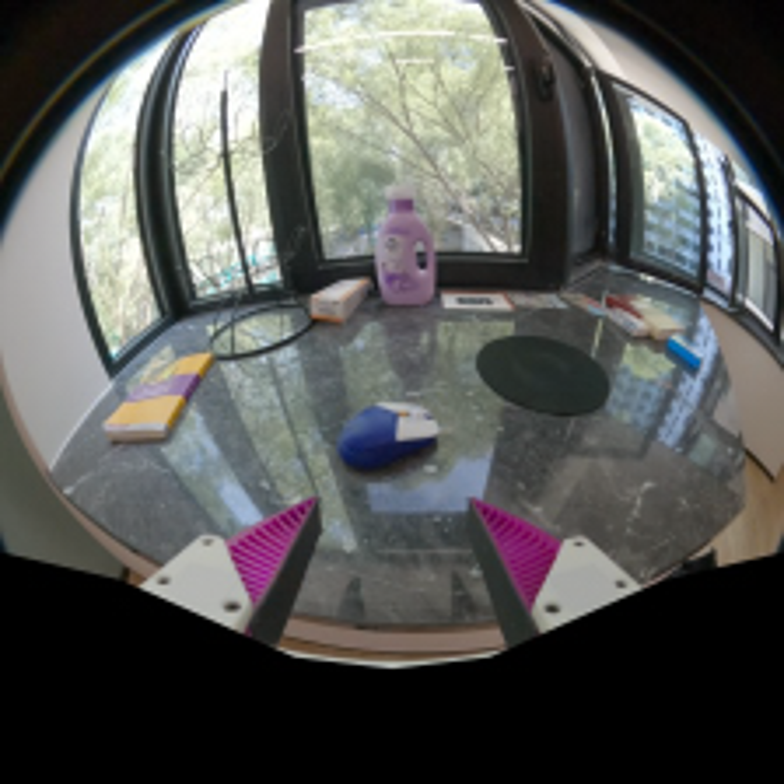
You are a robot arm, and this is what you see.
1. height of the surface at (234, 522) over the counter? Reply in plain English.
The surface at (234, 522) is 0.0 cm above the counter.
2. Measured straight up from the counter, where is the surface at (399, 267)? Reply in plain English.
Relative to the counter, the height of the surface at (399, 267) is 9.0 cm.
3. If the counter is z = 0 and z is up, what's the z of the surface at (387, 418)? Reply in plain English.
Relative to the counter, the height of the surface at (387, 418) is 4.0 cm.
